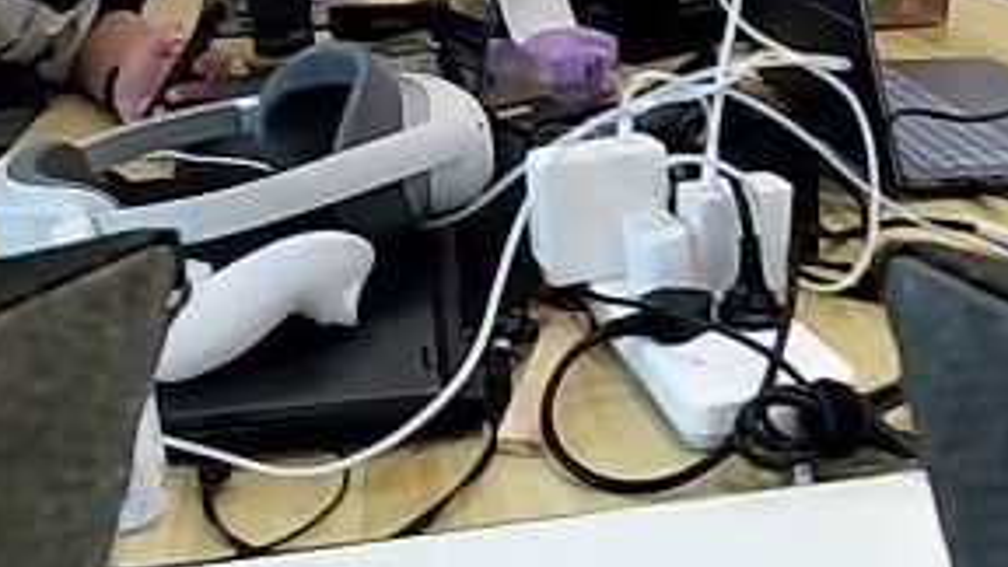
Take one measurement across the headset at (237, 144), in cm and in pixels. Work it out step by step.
Actual span ≈ 31.3 cm
Edge pixels: (17, 153), (493, 134)
Span in pixels = √((493 - 17)² + (153 - 134)²) = 476 px
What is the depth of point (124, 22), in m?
1.110
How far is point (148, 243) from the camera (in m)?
0.095
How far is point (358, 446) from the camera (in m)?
0.525
